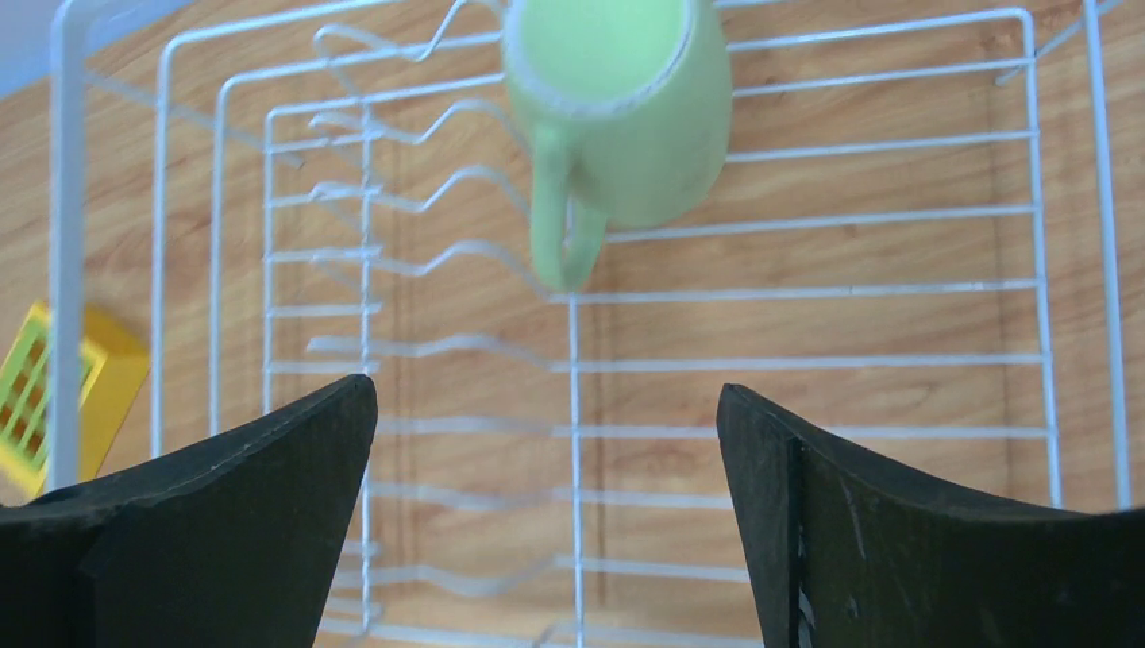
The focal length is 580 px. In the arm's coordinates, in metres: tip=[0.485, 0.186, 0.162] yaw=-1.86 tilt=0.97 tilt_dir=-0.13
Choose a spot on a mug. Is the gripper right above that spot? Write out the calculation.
Mug: pixel (617, 64)
Where the gripper would land: (625, 376)
Error right in the picture: about 0.019 m
Error up in the picture: about 0.092 m
Picture right, in the arm's axes = (cos(yaw), sin(yaw)) = (cos(-1.86), sin(-1.86)) = (-0.285, -0.958)
Picture up, in the arm's axes = (-sin(yaw), cos(yaw)) = (0.958, -0.285)
Move = error right * picture right + error up * picture up = 0.019 * (-0.285, -0.958) + 0.092 * (0.958, -0.285) = (0.083, -0.044) m
Goal = tip + move = (0.485, 0.186) + (0.083, -0.044) = (0.568, 0.142) m
Length of the move = sqrt(0.083^2 + (-0.044)^2) = 0.094 m
Lined up (within 0.02 m)? 0.094 >= 0.02, so no
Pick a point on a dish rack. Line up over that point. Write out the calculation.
Dish rack: pixel (343, 128)
Where the gripper would land: (625, 376)
Error right in the picture: about -0.158 m
Error up in the picture: about 0.141 m
Picture right, in the arm's axes = (cos(yaw), sin(yaw)) = (cos(-1.86), sin(-1.86)) = (-0.285, -0.958)
Picture up, in the arm's axes = (-sin(yaw), cos(yaw)) = (0.958, -0.285)
Move = error right * picture right + error up * picture up = -0.158 * (-0.285, -0.958) + 0.141 * (0.958, -0.285) = (0.180, 0.111) m
Goal = tip + move = (0.485, 0.186) + (0.180, 0.111) = (0.665, 0.297) m
Length of the move = sqrt(0.180^2 + 0.111^2) = 0.211 m
Lined up before moving (within 0.02 m)? 0.211 >= 0.02, so no
